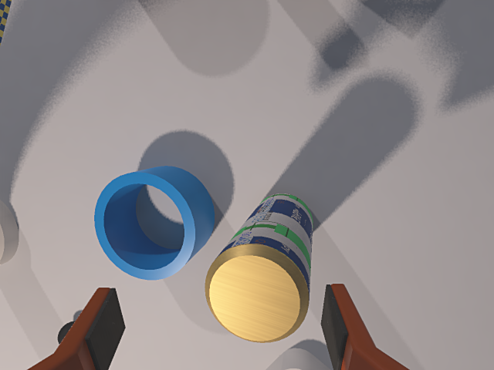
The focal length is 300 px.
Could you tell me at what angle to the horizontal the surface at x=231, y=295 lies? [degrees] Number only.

0

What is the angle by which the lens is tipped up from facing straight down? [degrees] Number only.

16

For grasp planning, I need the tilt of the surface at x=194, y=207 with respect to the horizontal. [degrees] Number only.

90

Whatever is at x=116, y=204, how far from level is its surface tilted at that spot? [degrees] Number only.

90

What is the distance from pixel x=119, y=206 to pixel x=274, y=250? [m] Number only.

0.190

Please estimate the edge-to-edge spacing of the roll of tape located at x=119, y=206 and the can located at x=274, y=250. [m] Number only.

0.039

